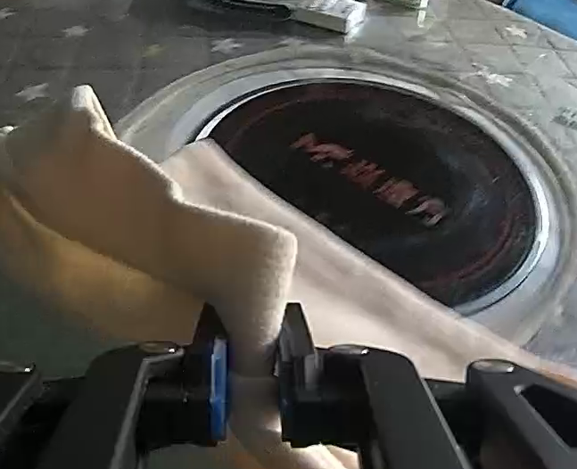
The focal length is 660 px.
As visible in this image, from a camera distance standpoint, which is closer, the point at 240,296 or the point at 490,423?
the point at 490,423

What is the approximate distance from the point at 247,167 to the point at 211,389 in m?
0.320

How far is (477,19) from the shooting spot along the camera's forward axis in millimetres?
590

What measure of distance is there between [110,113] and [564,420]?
39.6 centimetres

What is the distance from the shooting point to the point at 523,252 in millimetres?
380

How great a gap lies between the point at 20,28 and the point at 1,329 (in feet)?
1.041

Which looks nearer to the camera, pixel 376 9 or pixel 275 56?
pixel 275 56

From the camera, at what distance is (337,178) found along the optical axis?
0.412 m

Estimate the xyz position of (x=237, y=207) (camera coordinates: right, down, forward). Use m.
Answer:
(-0.029, -0.015, 0.378)

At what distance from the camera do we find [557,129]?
1.555 feet

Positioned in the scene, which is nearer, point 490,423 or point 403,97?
point 490,423

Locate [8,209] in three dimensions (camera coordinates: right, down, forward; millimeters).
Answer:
(-83, -6, 185)

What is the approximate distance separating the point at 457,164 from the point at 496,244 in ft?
0.247

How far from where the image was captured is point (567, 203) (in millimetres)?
413

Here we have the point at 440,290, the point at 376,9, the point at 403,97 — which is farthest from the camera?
the point at 376,9

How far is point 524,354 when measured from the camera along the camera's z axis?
1.049 ft

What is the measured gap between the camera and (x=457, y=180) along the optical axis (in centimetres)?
42.3

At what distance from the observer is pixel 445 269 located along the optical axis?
0.367 metres

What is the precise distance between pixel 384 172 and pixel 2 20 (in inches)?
13.64

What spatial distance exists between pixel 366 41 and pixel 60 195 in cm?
41.5

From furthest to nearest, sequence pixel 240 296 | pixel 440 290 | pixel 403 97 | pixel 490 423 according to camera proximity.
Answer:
pixel 403 97
pixel 440 290
pixel 240 296
pixel 490 423

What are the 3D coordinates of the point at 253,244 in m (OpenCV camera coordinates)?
(-0.007, 0.002, 0.142)

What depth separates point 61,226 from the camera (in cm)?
17.3
